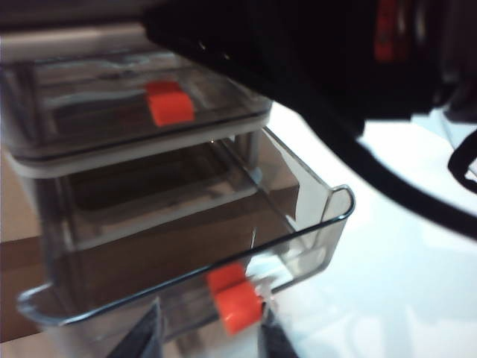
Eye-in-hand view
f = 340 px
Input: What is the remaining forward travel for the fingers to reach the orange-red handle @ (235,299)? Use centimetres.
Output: 2.9cm
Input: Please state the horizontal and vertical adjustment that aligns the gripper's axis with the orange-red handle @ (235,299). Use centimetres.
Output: right 0.5cm, then down 2.6cm
